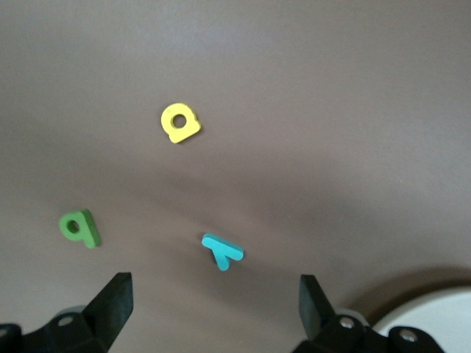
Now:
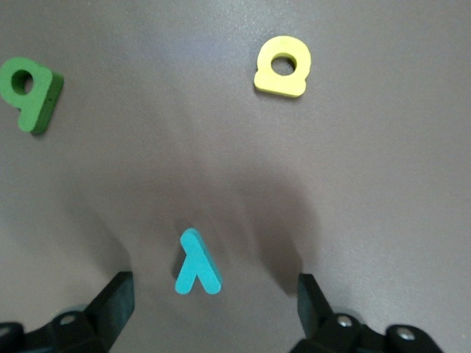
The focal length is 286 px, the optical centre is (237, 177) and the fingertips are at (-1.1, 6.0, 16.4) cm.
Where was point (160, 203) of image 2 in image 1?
[180, 232]
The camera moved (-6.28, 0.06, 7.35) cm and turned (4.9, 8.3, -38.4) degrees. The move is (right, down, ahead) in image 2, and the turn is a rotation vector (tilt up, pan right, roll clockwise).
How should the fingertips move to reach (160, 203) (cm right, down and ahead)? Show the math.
Same point in image 1: (180, 232)
Lens distortion: small
With the camera's turn undone = (180, 232) rotated by (-4.9, -8.3, 38.4) degrees = (105, 195)
Disparity in x = 105 − 160 = -55 px
Pixels from centre = 105 − 237 = -132 px
Depth = (focal length × move right − pixels from centre × move ahead) ÷ disparity = (286 × (-6.28) − (-132) × 7.35) ÷ (-55) = (-1796.08 − (-970.2)) ÷ (-55) = -825.88 ÷ (-55) = 15.0 cm
Right of the camera = (x − centre x) × depth ÷ focal length = (160 − 237) × 15.0 ÷ 286 = -4.0 cm
Down from the camera = (y − centre y) × depth ÷ focal length = (203 − 177) × 15.0 ÷ 286 = 1.4 cm
Offset = (right, down, depth) − fingertips = (-4.0, 1.4, 15.0) − (-1.1, 6.0, 16.4) = (-2.9, -4.6, -1.4) cm
Between the fingers? no
